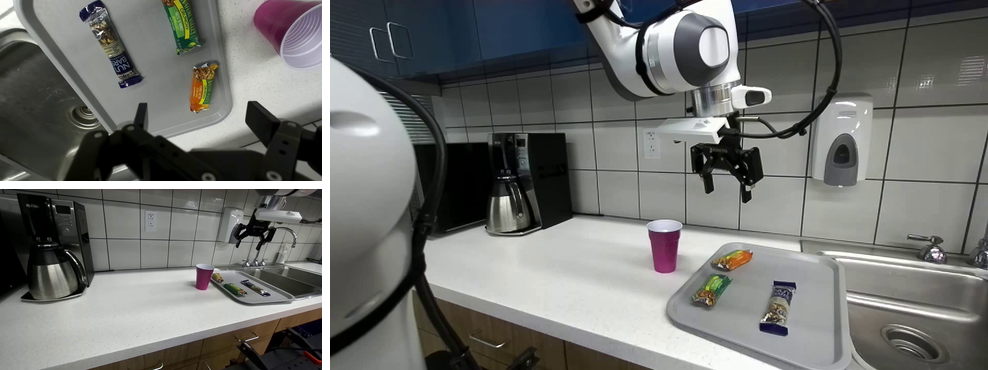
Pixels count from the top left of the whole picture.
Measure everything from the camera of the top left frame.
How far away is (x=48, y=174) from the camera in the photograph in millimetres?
616

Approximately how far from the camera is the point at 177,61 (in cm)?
37.1

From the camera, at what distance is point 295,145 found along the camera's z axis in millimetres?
87

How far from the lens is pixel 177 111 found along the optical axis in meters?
0.448

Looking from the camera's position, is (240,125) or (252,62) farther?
(240,125)

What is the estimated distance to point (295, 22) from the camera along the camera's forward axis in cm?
22.2

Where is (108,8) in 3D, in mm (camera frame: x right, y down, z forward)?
(-89, -133, 304)

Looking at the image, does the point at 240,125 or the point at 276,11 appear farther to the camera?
the point at 240,125

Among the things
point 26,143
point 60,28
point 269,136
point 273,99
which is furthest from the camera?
point 26,143

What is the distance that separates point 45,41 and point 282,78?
0.485 meters

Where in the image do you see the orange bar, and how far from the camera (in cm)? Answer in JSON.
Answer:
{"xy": [202, 87], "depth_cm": 38.1}

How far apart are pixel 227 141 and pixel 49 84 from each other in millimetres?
548

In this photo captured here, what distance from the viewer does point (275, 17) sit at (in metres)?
0.267

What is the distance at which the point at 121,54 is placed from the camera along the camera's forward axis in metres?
0.335

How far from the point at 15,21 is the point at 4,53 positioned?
194mm

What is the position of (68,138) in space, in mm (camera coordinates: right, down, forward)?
(-348, 184, 676)

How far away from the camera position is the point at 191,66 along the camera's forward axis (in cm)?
38.0

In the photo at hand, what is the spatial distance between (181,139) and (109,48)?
0.324 meters
